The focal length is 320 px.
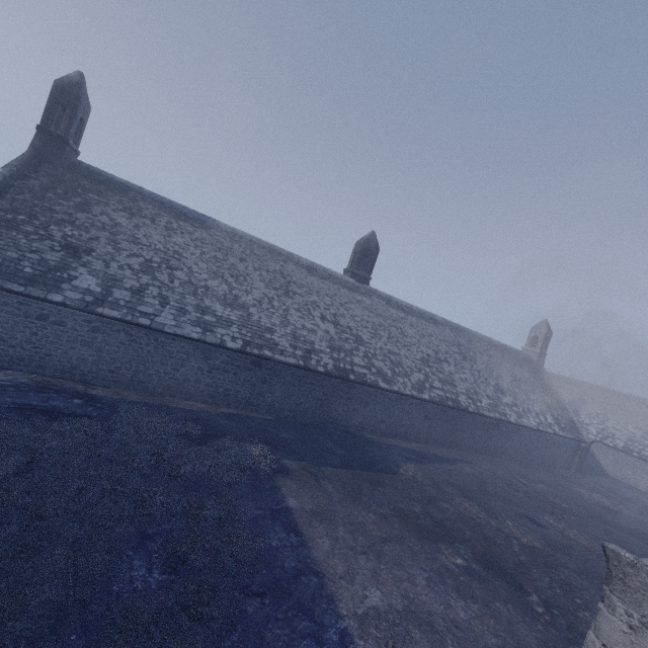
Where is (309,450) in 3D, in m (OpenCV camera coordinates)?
(-0.63, 5.42, 13.92)

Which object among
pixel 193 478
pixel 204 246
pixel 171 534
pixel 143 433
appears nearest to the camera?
pixel 171 534

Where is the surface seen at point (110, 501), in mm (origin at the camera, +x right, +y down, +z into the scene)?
(-4695, 3914, 7137)

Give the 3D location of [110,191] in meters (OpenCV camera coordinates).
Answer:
(-11.02, -6.83, 16.75)

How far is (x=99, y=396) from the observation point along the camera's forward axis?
40.0 ft

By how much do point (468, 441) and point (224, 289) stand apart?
19272mm

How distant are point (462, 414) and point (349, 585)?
56.5 feet

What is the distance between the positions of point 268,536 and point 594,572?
12530mm

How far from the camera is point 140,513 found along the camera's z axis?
6871 millimetres

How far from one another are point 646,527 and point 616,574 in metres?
21.7

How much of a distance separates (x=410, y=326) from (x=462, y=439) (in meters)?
8.76

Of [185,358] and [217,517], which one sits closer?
[217,517]

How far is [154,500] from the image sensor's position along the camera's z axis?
296 inches

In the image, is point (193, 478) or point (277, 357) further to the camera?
point (277, 357)

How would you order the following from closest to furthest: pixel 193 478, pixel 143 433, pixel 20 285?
pixel 193 478 → pixel 143 433 → pixel 20 285

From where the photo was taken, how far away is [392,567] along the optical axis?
841cm

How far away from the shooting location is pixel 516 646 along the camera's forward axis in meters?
7.25

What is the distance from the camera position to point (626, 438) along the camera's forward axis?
3419cm

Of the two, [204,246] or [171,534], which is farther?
[204,246]

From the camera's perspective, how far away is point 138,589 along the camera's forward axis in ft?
18.5

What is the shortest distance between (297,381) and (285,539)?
8.97 m

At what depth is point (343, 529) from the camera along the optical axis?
9.30 m

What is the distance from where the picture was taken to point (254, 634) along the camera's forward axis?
5.56m
